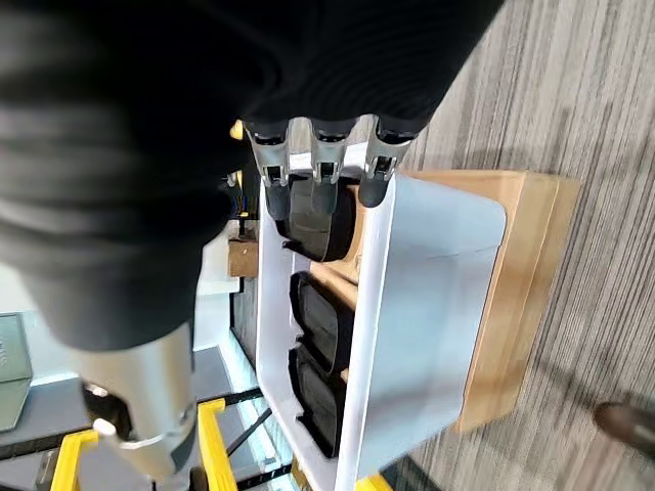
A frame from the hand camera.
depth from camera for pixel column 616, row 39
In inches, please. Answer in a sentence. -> Pixel column 616, row 39 has a depth from the camera of 17.5 in.
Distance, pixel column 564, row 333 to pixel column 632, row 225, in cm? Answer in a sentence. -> Pixel column 632, row 225 lies at a distance from pixel column 564, row 333 of about 19.9 cm.
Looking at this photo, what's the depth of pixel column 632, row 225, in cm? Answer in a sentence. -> The distance from the camera to pixel column 632, row 225 is 45.6 cm.
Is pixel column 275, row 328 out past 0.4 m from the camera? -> Yes
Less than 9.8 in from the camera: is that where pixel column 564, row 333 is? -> No
